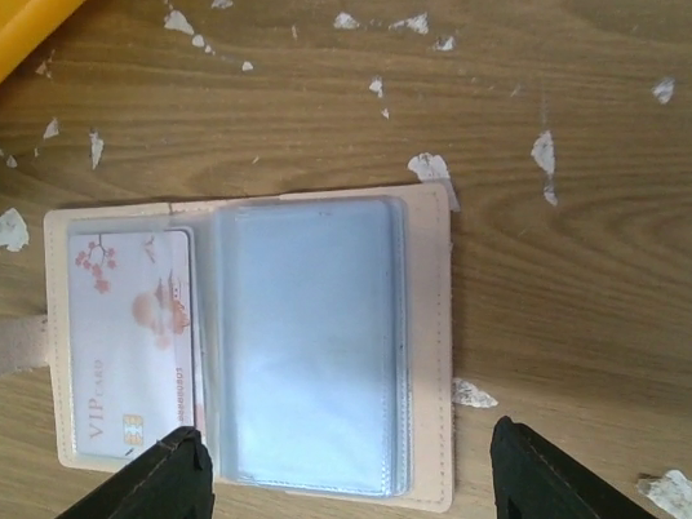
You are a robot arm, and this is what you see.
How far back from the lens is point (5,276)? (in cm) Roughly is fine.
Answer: 22 cm
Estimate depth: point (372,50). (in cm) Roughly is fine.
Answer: 17 cm
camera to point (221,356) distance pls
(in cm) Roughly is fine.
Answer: 18 cm
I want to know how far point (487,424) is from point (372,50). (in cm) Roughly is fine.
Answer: 13 cm
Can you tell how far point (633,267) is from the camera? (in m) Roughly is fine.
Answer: 0.15 m
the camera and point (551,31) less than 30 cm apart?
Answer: yes
